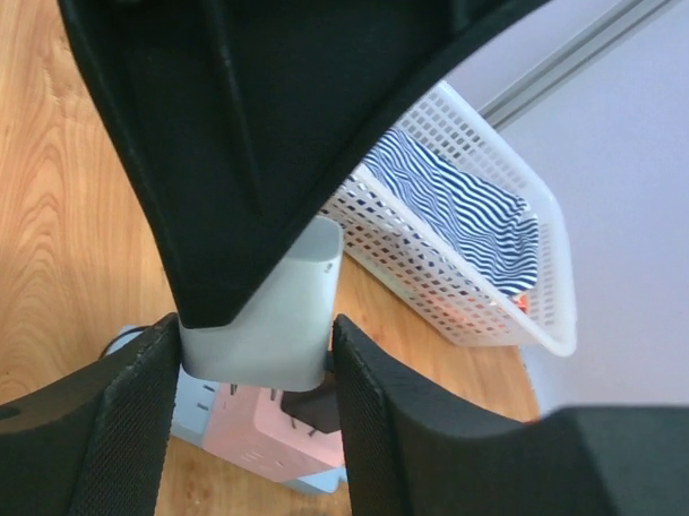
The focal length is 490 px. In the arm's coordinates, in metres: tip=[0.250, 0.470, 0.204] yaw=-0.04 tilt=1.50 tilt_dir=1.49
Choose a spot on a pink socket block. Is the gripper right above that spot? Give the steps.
Pink socket block: pixel (267, 443)
Going straight down, the gripper lands at: (255, 325)
Gap right in the image ≈ 0.075 m
Gap up in the image ≈ -0.001 m
Image right, in the arm's axes = (cos(yaw), sin(yaw)) = (cos(-0.04), sin(-0.04)) = (0.999, -0.040)
Image up, in the arm's axes = (-sin(yaw), cos(yaw)) = (0.040, 0.999)
Move = gap right * image right + gap up * image up = 0.075 * (0.999, -0.040) + (-0.001) * (0.040, 0.999) = (0.075, -0.004) m
Goal = tip + move = (0.250, 0.470) + (0.075, -0.004) = (0.325, 0.466) m
Distance to move = sqrt(0.075^2 + (-0.004)^2) = 0.075 m
Lined up (within 0.02 m)? 0.075 >= 0.02, so no
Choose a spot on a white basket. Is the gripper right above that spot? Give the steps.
White basket: pixel (440, 286)
Going straight down, the gripper lands at: (255, 325)
Gap right in the image ≈ 0.263 m
Gap up in the image ≈ 0.168 m
Image right, in the arm's axes = (cos(yaw), sin(yaw)) = (cos(-0.04), sin(-0.04)) = (0.999, -0.040)
Image up, in the arm's axes = (-sin(yaw), cos(yaw)) = (0.040, 0.999)
Move = gap right * image right + gap up * image up = 0.263 * (0.999, -0.040) + 0.168 * (0.040, 0.999) = (0.269, 0.157) m
Goal = tip + move = (0.250, 0.470) + (0.269, 0.157) = (0.519, 0.627) m
Distance to move = sqrt(0.269^2 + 0.157^2) = 0.311 m
Lined up (within 0.02 m)? 0.311 >= 0.02, so no
